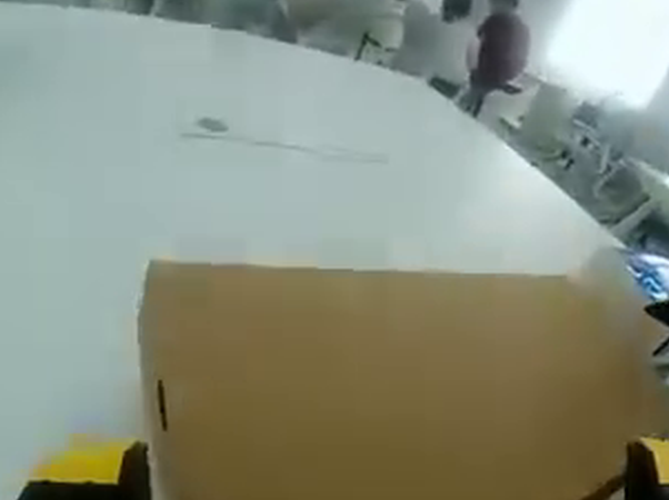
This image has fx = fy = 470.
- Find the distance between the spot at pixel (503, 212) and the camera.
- About 655 mm from the camera.
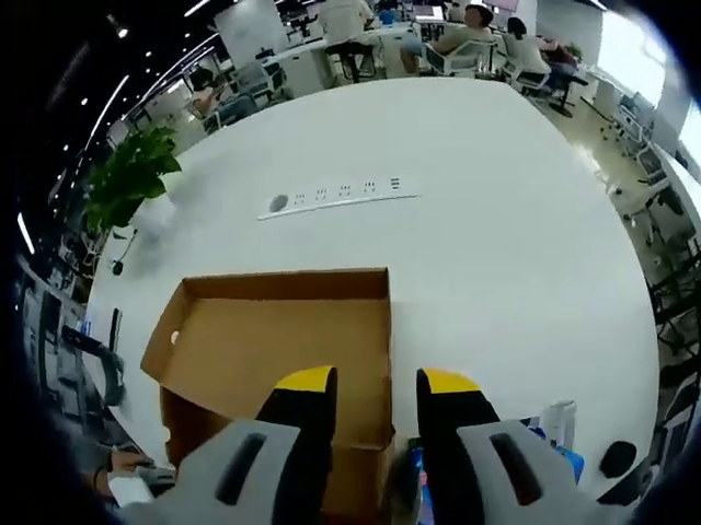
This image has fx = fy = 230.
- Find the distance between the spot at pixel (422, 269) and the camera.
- About 291 mm from the camera.
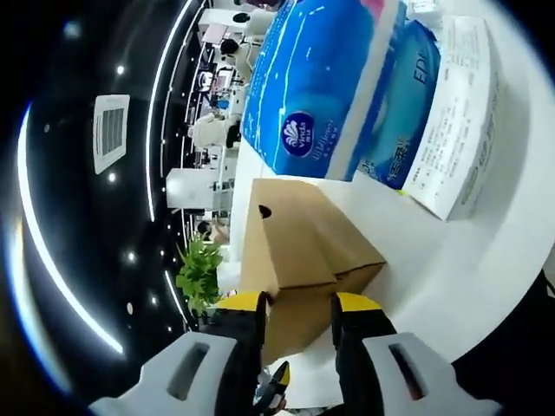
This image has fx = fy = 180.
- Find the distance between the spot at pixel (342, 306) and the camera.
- About 90 mm from the camera.
